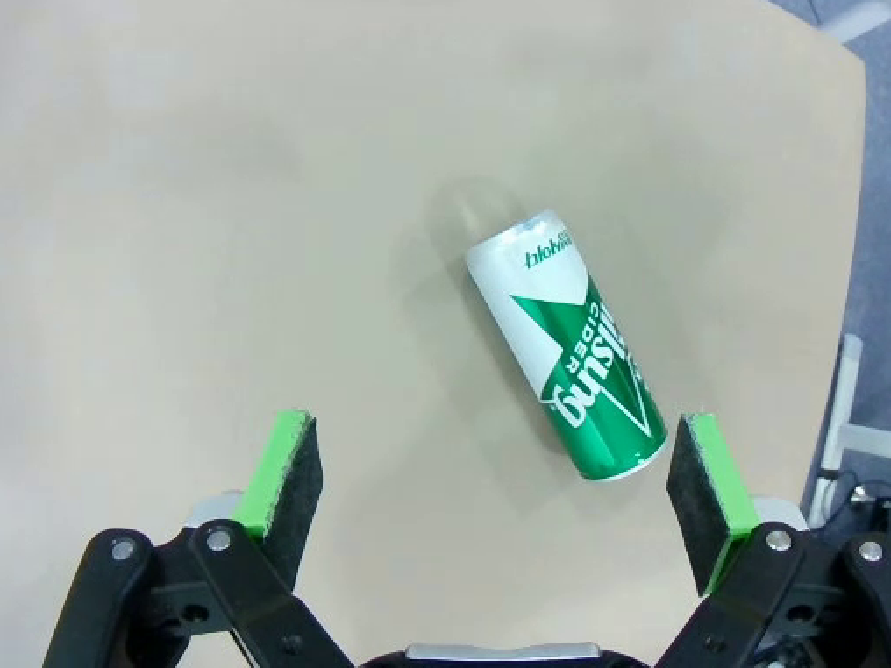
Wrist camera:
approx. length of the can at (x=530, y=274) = 13.2 cm
